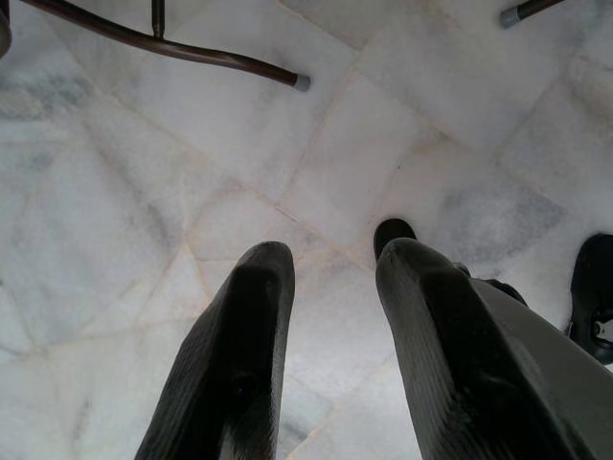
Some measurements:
[request] Checking: how far is point (360, 148) from my camera right now? (in centimetres)
[reply] 65.1 cm.
[request] Give me the depth of point (289, 257). (in centimetres)
[reply] 8.1 cm.
[request] what is distance of point (149, 372) to the camera
(in centimetres)
[reply] 73.5 cm.
[request] I'd like the distance from the camera to point (273, 202). (in centimetres)
[reply] 67.8 cm.
[request] What depth would a depth sensor at the camera report for point (546, 40)? (in centimetres)
[reply] 60.5 cm.
[request] Need depth of point (345, 446) from the camera. (in centimetres)
[reply] 68.3 cm.
